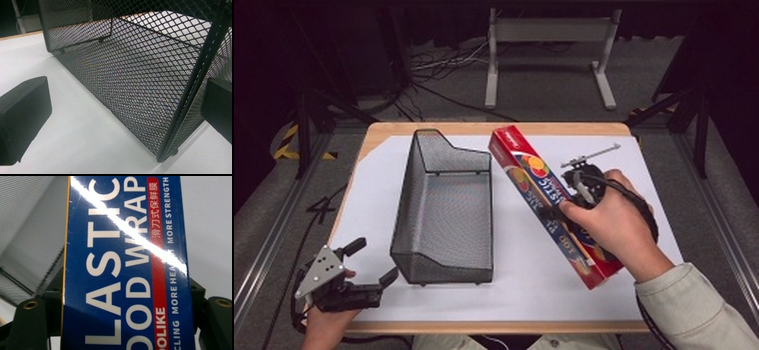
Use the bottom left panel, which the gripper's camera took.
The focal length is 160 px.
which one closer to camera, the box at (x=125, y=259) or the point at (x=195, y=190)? The box at (x=125, y=259) is in front.
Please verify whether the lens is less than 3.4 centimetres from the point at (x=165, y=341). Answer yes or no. No.
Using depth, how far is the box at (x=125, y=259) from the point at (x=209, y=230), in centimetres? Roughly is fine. Around 23 centimetres, point to point.
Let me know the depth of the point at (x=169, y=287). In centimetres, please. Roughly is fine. Roughly 7 centimetres.
